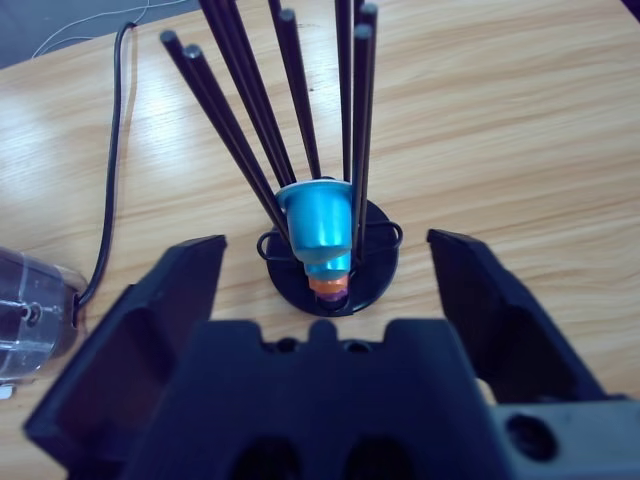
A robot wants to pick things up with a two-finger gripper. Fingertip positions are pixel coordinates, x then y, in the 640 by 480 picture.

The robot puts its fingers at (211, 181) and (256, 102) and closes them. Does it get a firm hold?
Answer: Yes

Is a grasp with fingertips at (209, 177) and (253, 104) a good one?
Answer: Yes

